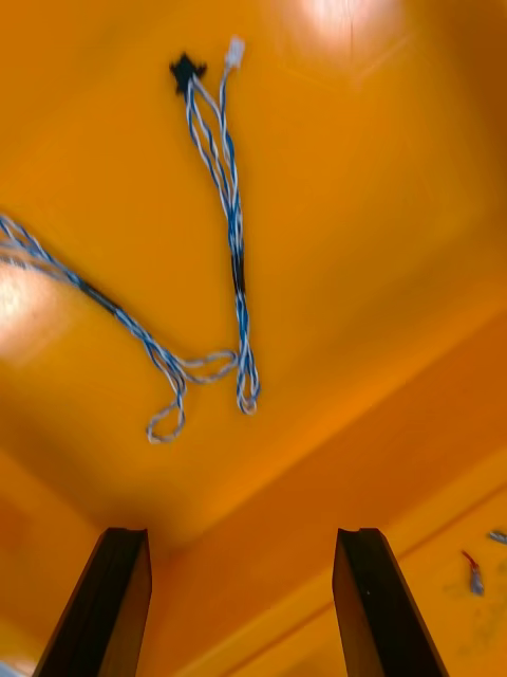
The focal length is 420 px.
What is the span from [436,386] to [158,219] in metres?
0.154

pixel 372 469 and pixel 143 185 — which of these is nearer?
pixel 143 185

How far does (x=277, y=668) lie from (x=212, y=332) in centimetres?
15.0

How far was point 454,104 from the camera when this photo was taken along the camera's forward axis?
0.177 metres

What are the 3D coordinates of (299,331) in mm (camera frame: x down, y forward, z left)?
(-3, 201, -26)

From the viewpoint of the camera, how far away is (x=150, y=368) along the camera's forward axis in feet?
0.651

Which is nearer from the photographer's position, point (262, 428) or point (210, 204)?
point (210, 204)

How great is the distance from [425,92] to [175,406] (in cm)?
17.9

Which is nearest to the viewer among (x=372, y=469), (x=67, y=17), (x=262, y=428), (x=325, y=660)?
(x=67, y=17)

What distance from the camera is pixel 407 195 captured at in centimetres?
18.7

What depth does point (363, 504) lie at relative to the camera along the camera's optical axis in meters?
0.181

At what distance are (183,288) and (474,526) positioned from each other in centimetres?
15.7

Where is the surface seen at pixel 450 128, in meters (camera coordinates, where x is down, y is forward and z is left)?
(-0.091, 0.180, -0.090)

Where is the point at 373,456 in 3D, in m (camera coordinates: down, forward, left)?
(0.056, 0.198, -0.061)

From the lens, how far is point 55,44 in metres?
0.155

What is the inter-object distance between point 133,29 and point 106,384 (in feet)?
0.485

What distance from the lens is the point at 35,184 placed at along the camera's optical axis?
0.169m

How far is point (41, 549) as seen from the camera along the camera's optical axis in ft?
0.626

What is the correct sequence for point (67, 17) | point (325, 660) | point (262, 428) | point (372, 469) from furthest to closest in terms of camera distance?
point (325, 660) > point (262, 428) > point (372, 469) > point (67, 17)

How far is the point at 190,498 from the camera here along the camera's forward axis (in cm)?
22.4

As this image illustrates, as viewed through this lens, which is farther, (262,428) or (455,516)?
(262,428)

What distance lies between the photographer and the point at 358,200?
185mm

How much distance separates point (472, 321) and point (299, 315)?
0.090 meters
